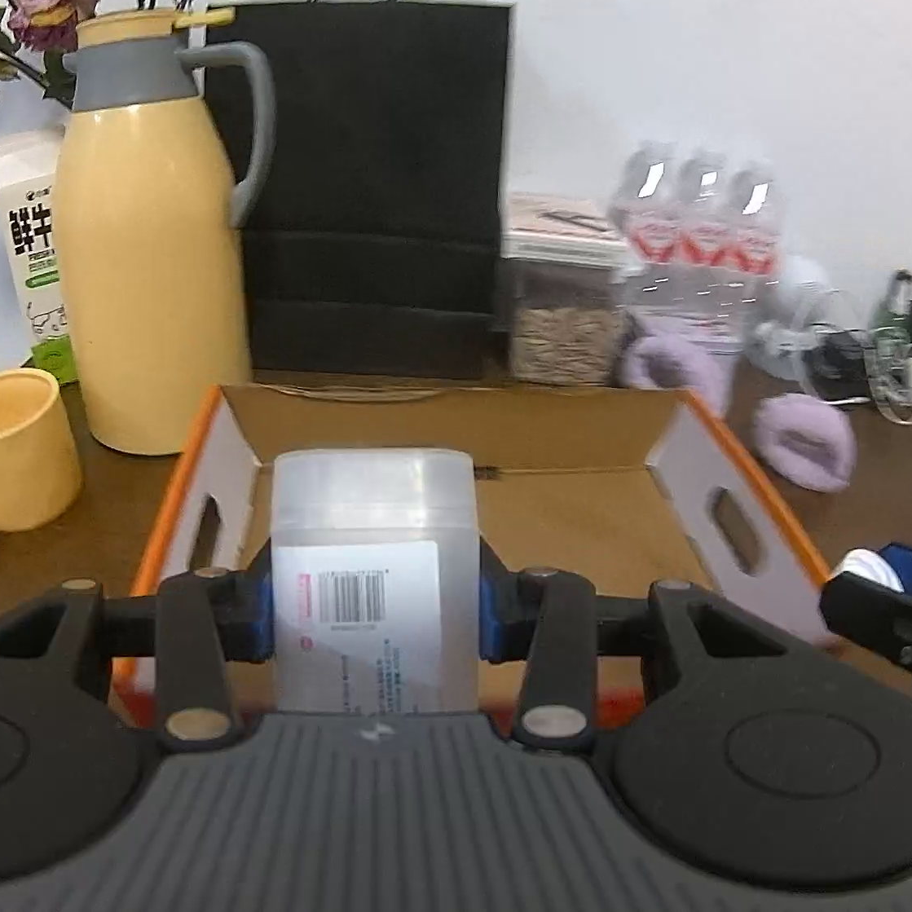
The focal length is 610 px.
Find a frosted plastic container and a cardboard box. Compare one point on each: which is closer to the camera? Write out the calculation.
Frosted plastic container: pixel (403, 505), depth ≈ 11.6 cm
Cardboard box: pixel (628, 491), depth ≈ 41.0 cm
Compare the depths: 11.6 < 41.0
Closer: frosted plastic container
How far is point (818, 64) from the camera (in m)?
0.46
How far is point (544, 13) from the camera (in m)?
0.48
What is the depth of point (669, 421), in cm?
40.9
